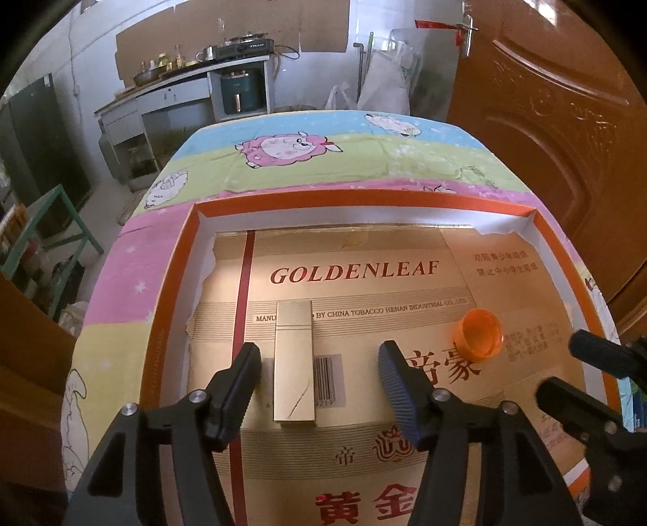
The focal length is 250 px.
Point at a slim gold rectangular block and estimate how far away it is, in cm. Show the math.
Position in the image: (294, 364)
Endpoints: (274, 361), (313, 360)
Size in the image = sqrt((313 - 274)^2 + (361 - 360)^2) = 39 px
True size: about 1.7 cm
Depth = focal length * true size / size in the image = 250 * 1.7 / 39 = 10.9 cm
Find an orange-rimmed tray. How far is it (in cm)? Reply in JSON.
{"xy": [364, 198], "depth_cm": 16.3}
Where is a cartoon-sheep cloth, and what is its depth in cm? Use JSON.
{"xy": [324, 162], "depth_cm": 24.8}
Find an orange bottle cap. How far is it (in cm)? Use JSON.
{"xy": [479, 333], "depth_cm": 12.0}
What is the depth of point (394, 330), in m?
0.131
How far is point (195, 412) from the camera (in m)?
0.065
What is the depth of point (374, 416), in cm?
10.5
